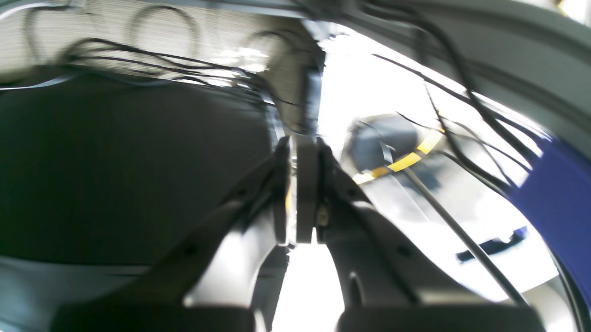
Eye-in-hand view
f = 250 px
(1) depth from camera for the spot at pixel (x=402, y=298)
In millimetres, please. Digits only.
Solution: 52
(2) What's the camera's distance to the spot at pixel (x=549, y=158), in millimetres? Digits only.
Solution: 143
(3) If you measured straight from the spot at pixel (x=415, y=256) to the spot at pixel (x=402, y=298) with a ruler, what would you get, in millimetres? Digits only.
Solution: 12
(4) For this image, is the spot at pixel (x=426, y=286) less than 20 millimeters away from the camera?
Solution: No.
(5) how far away is the spot at pixel (x=329, y=204) from the spot at pixel (x=546, y=201)
In millimetres, please. Digits only.
Solution: 140
(6) Camera distance of the spot at pixel (x=208, y=280), in millimetres? Digits only.
Solution: 58
